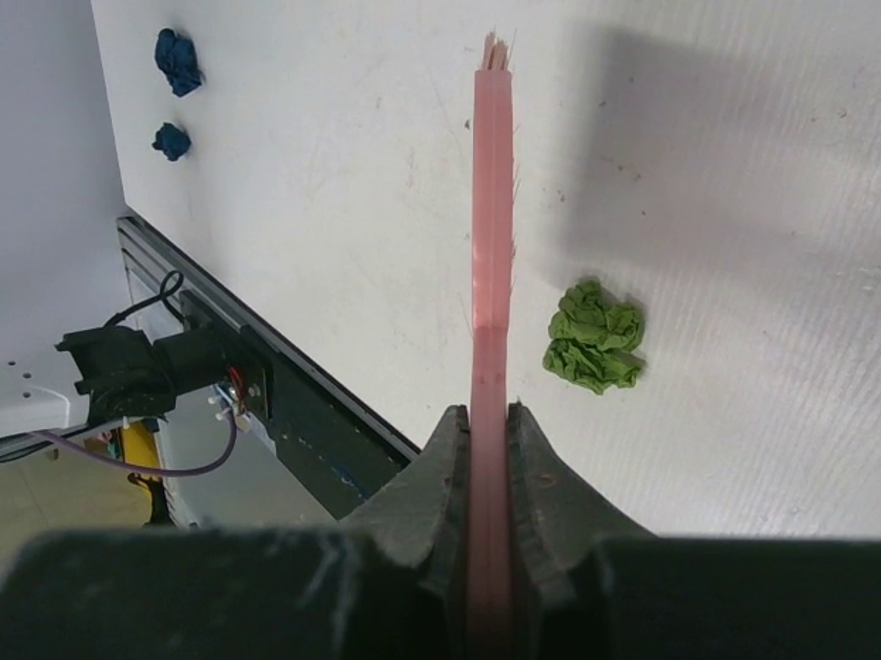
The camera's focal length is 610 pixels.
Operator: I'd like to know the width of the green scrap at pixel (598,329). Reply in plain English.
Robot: Looks like 1.9 in.
